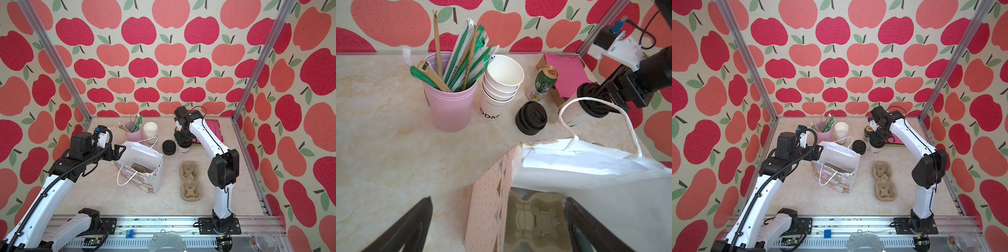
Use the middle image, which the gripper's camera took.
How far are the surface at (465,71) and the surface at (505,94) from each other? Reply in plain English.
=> Somewhere around 9.6 centimeters.
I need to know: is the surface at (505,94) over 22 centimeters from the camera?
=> yep
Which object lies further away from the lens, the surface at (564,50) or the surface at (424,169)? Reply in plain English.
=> The surface at (564,50), I'd say.
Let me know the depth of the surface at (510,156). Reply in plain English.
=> Around 13.6 centimeters.
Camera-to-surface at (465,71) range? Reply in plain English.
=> Roughly 29.3 centimeters.
